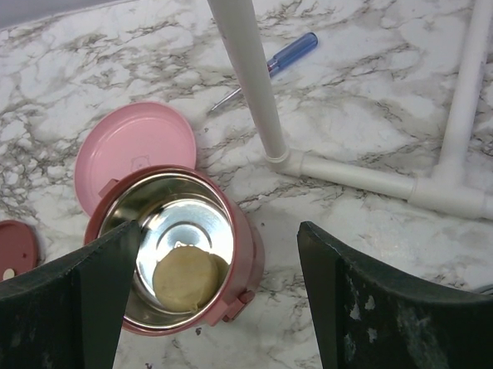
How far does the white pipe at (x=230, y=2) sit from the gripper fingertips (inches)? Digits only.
5.0
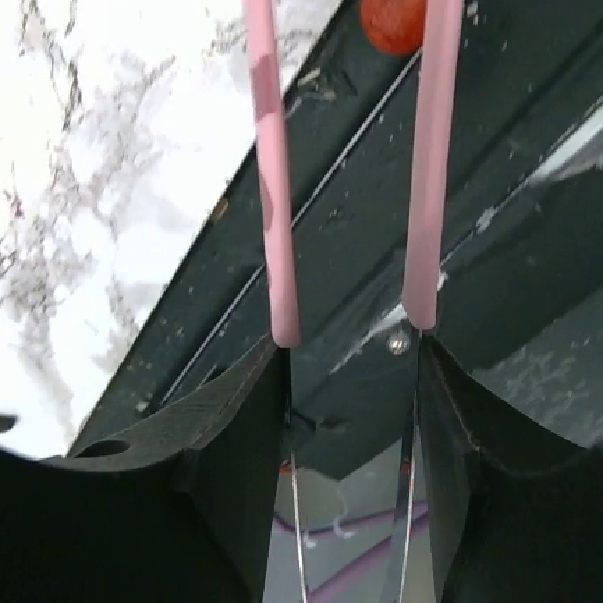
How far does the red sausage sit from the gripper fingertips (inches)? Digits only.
4.2
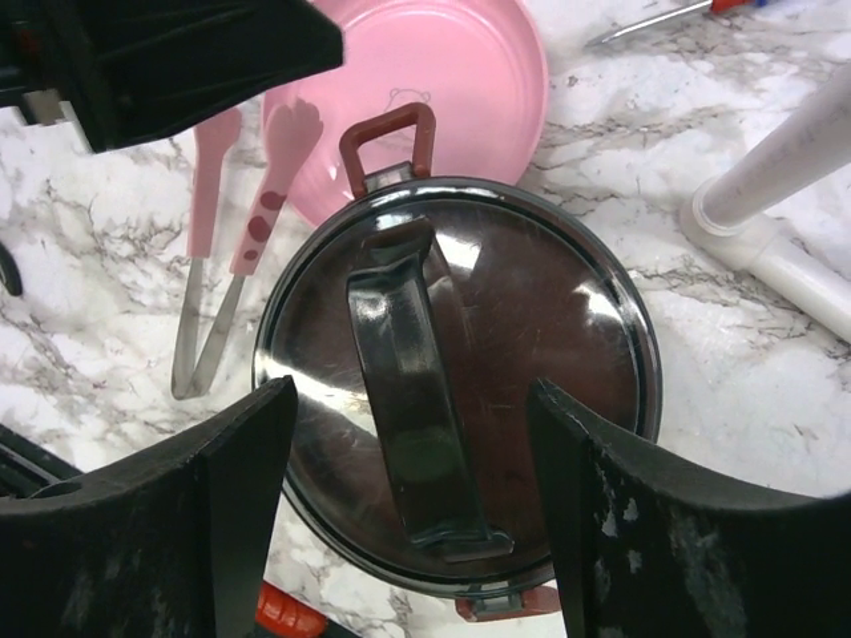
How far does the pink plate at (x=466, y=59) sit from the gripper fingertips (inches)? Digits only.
11.4
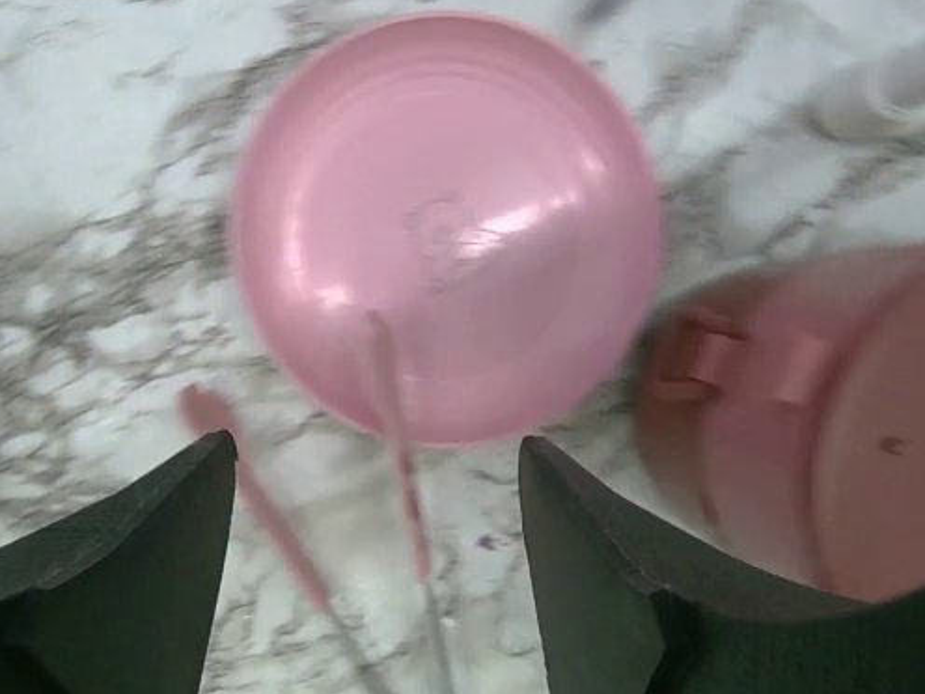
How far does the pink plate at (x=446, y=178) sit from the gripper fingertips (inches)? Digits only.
9.3
